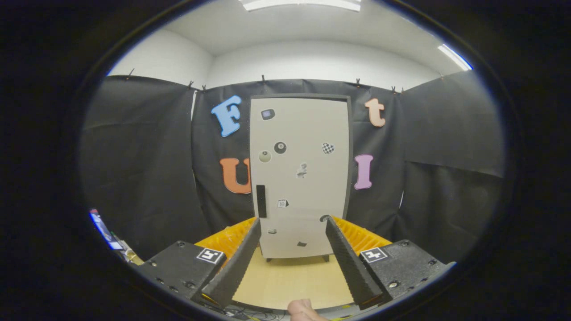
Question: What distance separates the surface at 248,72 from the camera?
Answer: 1089mm

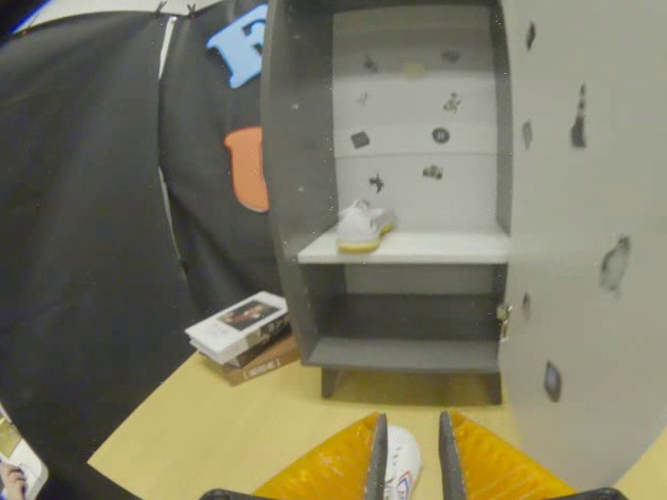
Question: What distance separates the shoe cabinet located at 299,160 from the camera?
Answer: 578mm

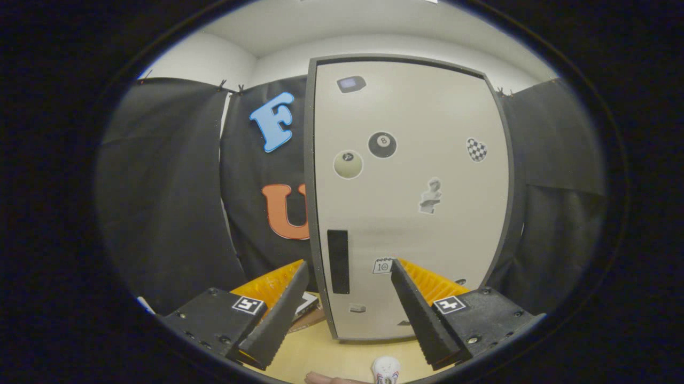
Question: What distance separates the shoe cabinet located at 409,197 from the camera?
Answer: 279mm

